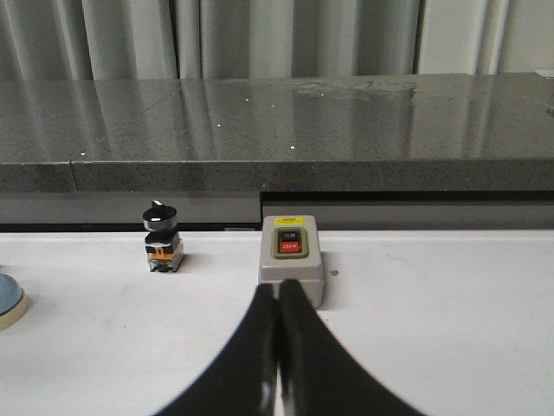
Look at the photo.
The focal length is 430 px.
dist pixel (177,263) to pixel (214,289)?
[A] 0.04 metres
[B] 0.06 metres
B
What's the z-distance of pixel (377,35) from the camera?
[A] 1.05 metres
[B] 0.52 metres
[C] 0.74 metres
A
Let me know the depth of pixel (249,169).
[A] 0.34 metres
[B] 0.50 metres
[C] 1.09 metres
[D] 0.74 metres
B
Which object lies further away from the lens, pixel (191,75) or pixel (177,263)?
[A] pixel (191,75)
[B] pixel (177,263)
A
